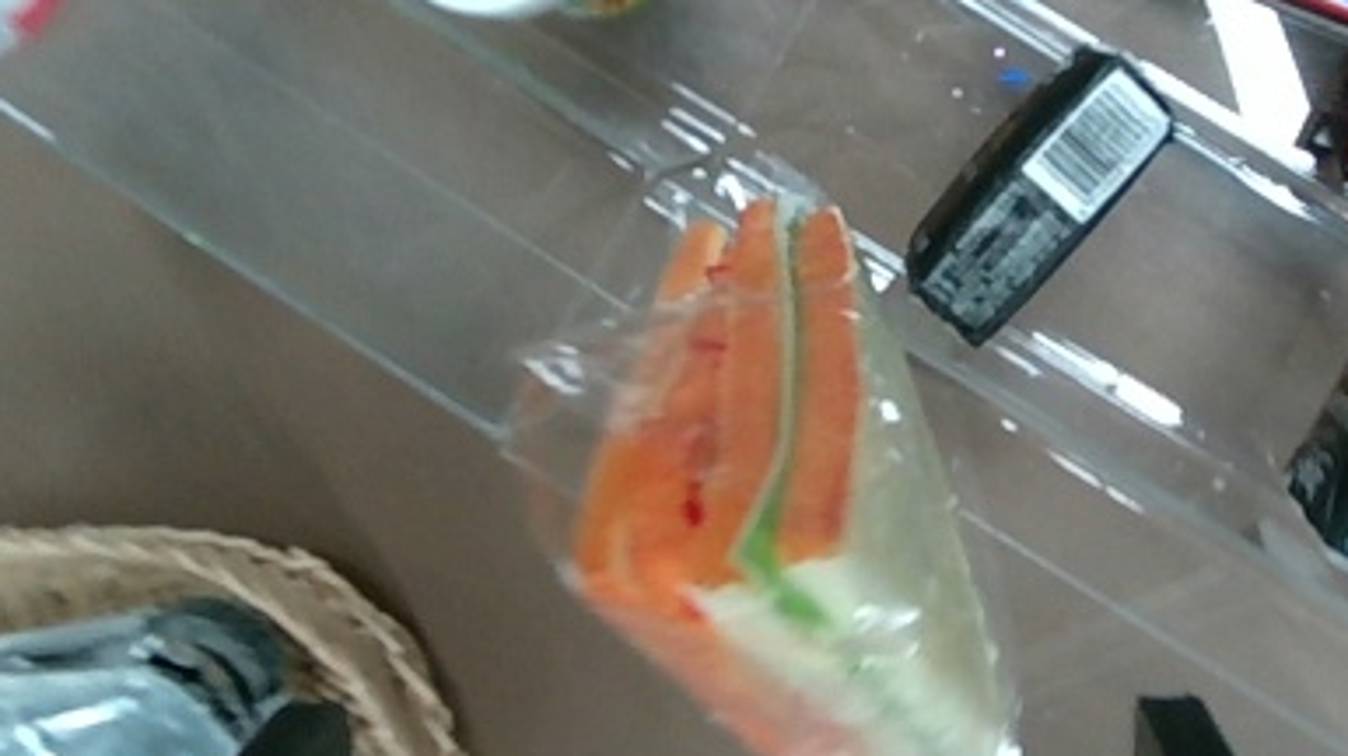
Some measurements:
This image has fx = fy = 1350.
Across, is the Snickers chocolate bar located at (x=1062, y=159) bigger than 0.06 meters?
nope
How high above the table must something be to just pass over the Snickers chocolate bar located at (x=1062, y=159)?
0.144 meters
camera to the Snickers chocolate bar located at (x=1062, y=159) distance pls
0.311 meters
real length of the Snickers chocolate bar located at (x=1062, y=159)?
0.071 meters
